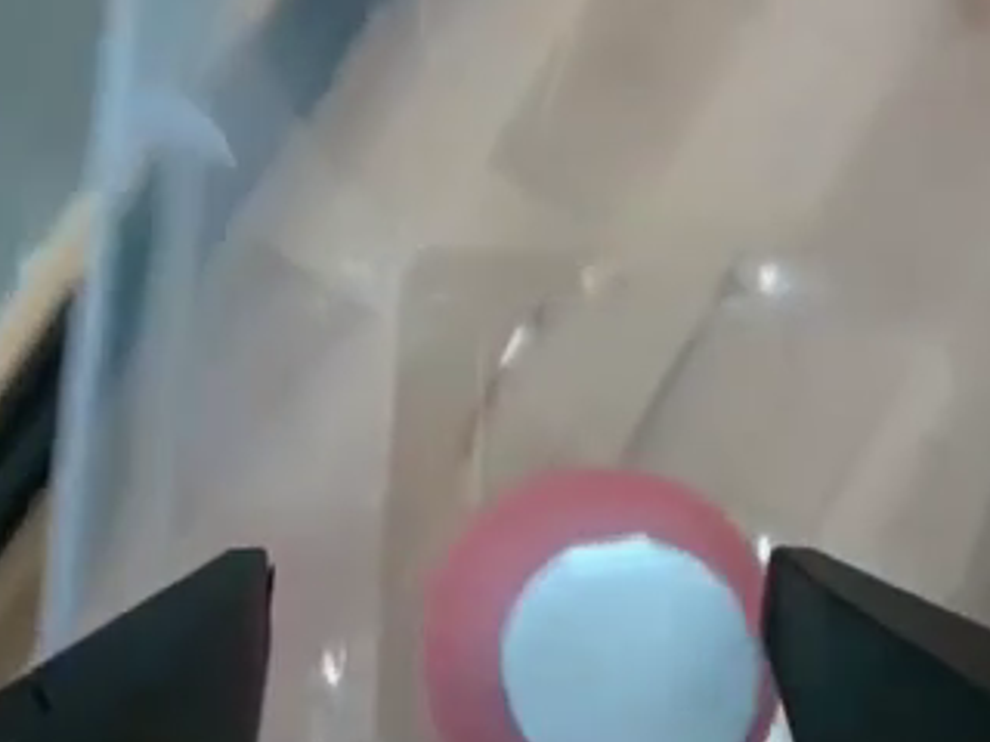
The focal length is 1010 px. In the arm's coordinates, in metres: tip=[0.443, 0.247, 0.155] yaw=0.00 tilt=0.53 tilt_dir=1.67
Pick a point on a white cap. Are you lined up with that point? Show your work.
White cap: pixel (626, 638)
Going straight down, the gripper lands at: (525, 585)
Offset right in the image ≈ 0.011 m
Offset up in the image ≈ -0.006 m
Image right, in the arm's axes = (cos(yaw), sin(yaw)) = (cos(0.00), sin(0.00)) = (1.000, 0.000)
Image up, in the arm's axes = (-sin(yaw), cos(yaw)) = (0.000, 1.000)
Move = offset right × image right + offset up × image up = 0.011 × (1.000, 0.000) + (-0.006) × (0.000, 1.000) = (0.011, -0.006) m
Target = tip + move = (0.443, 0.247) + (0.011, -0.006) = (0.454, 0.241) m
Distance to move = √(0.011² + (-0.006)²) = 0.013 m
Lined up (within 0.02 m)? 0.013 < 0.02, so yes
